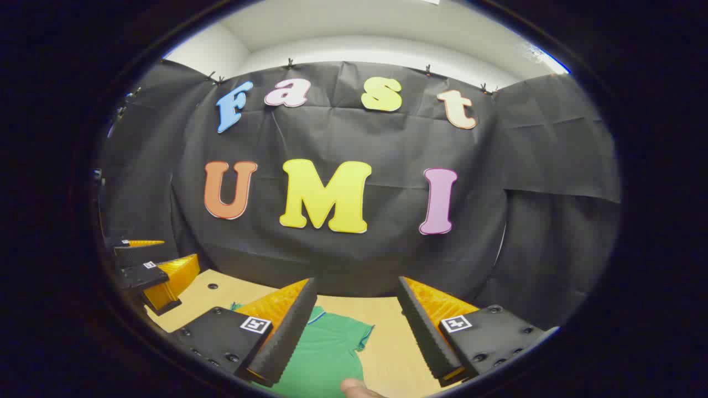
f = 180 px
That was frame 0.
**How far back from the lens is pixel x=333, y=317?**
About 54.1 centimeters

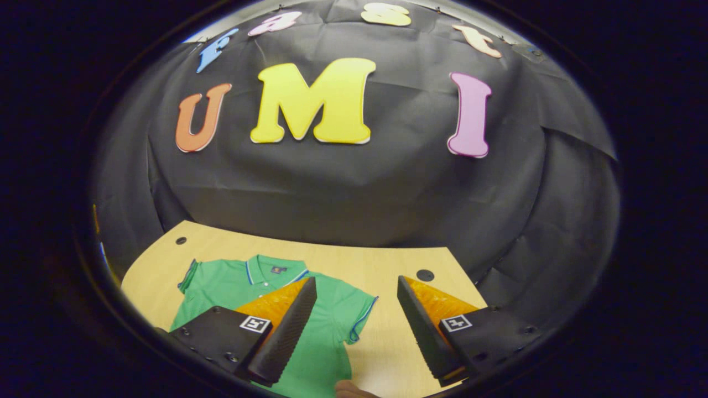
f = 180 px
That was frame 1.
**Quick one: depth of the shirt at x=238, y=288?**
About 32.4 centimeters

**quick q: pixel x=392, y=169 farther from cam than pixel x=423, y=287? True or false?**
True

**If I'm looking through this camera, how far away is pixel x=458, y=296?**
About 34.8 centimeters

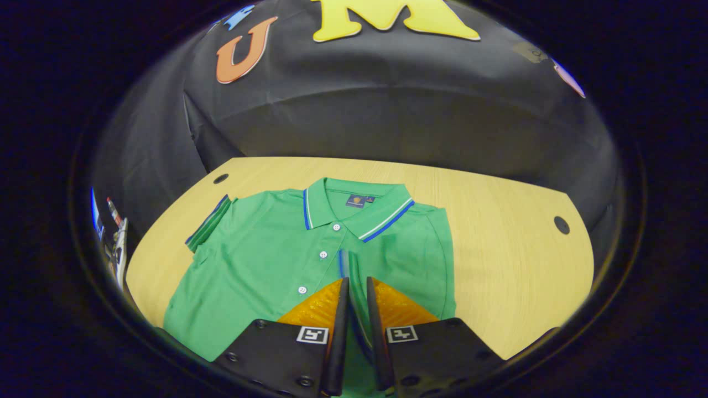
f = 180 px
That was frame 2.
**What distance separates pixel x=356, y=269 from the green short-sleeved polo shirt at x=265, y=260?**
About 11.9 centimeters

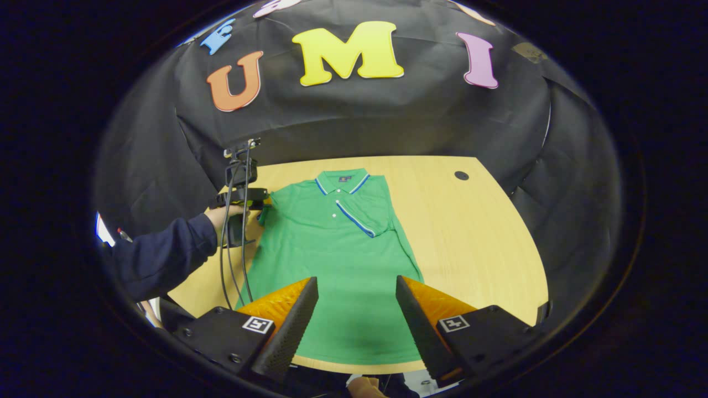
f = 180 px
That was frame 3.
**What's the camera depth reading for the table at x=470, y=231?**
About 37.4 centimeters

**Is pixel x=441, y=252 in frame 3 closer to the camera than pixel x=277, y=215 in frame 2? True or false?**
False

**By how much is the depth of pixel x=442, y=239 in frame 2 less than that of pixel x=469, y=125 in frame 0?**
49.5 centimeters

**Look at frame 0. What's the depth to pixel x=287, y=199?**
About 67.9 centimeters

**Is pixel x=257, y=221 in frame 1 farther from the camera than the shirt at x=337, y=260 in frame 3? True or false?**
True

